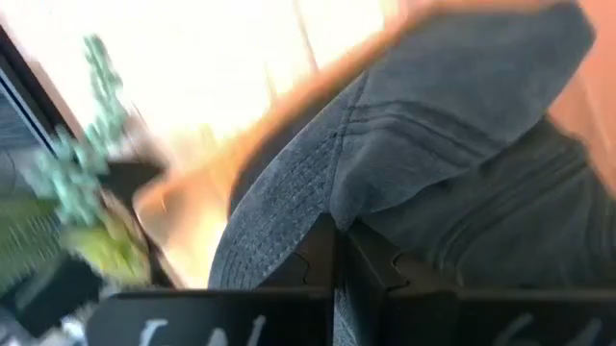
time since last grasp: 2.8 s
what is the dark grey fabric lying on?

it's lying on a light wooden surface.

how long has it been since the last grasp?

it's been 2.8 s since the last grasp.

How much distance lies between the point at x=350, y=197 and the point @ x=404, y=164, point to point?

Just about 2.2 cm.

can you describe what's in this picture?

a gripper is over some bunched-up dark grey fabric on a light wooden surface, with blurry green plants off to the left.

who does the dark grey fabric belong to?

i can't tell from the photo who owns it.

